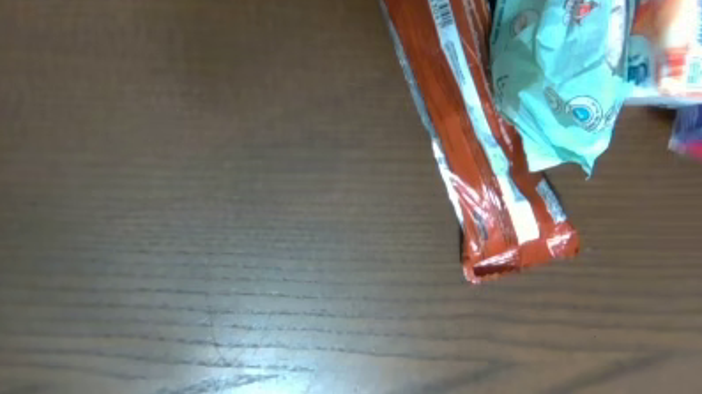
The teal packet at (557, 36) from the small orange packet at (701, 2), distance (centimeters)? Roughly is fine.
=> 5 centimeters.
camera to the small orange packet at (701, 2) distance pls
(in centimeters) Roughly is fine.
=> 21 centimeters.
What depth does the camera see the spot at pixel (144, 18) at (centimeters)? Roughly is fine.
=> 23 centimeters.
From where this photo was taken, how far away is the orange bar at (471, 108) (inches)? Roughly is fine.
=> 9 inches.
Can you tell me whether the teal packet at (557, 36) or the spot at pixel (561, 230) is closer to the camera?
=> The teal packet at (557, 36).
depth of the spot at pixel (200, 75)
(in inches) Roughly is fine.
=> 9 inches.
